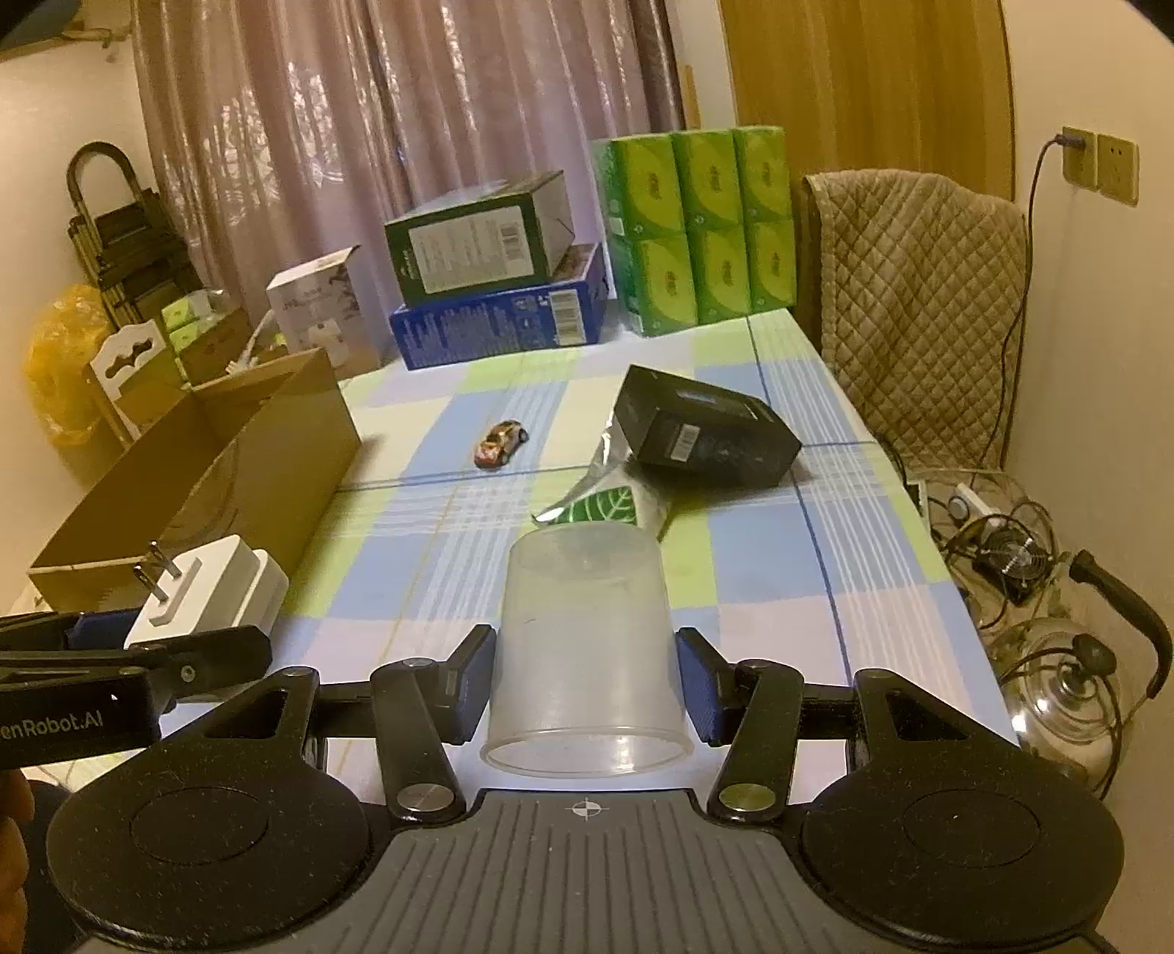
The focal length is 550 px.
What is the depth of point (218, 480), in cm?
34.4
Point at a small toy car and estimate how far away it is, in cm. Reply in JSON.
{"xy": [507, 435], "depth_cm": 52.4}
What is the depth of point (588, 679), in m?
0.115
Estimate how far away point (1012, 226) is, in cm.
60.4
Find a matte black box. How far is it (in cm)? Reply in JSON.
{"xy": [711, 432], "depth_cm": 38.2}
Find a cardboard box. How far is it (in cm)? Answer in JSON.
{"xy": [254, 452], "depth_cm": 39.5}
